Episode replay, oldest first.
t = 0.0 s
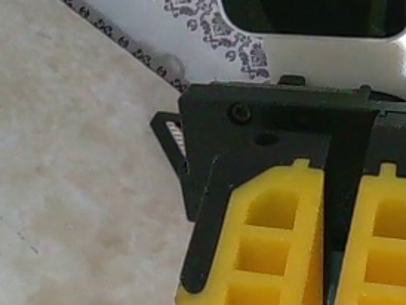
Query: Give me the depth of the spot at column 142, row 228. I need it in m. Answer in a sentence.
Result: I'd estimate 0.524 metres.
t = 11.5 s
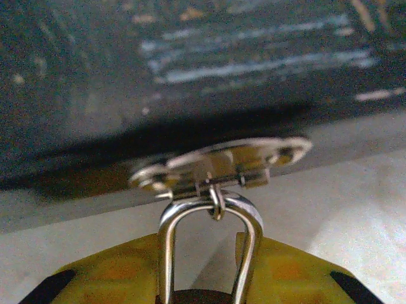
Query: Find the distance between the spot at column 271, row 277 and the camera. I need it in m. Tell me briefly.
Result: About 0.066 metres.
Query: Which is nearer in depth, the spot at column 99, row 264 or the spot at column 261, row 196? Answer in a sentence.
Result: That would be the spot at column 99, row 264.
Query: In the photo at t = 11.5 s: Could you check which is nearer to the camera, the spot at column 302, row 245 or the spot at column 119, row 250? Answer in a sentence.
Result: That's the spot at column 119, row 250.
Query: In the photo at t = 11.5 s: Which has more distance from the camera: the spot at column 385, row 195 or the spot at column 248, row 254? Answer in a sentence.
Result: The spot at column 385, row 195 is deeper.
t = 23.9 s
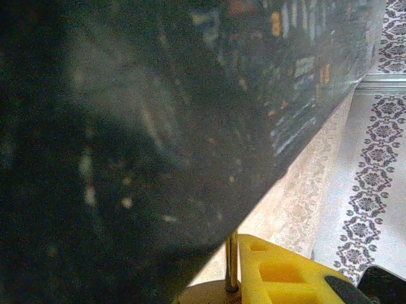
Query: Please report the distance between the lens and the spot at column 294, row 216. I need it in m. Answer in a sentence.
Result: That's 0.371 metres.
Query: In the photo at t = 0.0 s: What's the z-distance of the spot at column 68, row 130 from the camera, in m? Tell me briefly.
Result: Maybe 0.567 metres.
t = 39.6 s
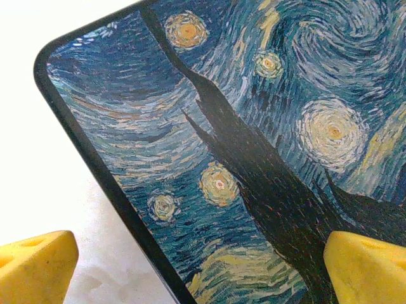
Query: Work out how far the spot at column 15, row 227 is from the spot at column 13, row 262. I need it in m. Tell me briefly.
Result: Straight line: 0.102 metres.
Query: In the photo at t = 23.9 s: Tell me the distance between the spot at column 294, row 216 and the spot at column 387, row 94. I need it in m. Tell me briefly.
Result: About 0.465 metres, straight-line.
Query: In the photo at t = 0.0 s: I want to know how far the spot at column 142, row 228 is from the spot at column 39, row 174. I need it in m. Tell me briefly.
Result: Approximately 0.096 metres.
